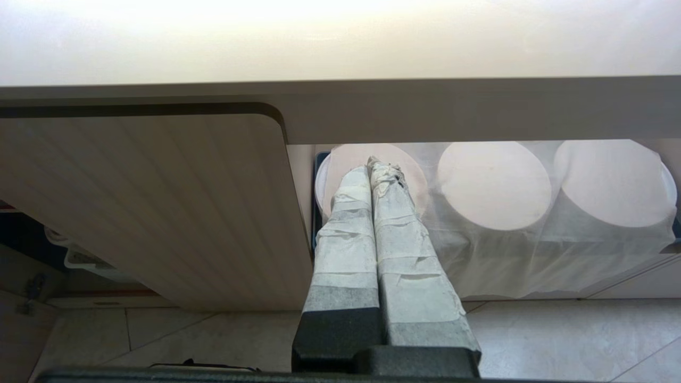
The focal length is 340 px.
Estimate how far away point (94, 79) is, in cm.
30.3
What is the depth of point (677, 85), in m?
0.312
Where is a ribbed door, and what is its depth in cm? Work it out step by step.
Pixel: (159, 213)
Endpoints: (22, 211), (298, 206)
Apparent size = √((298 − 22)² + (211 − 206)²) = 276 px
Physical size ≈ 39.7 cm
Depth = focal length × physical size / apparent size = 340 × 39.7 / 276 = 48.9 cm
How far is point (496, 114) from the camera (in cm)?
34.4
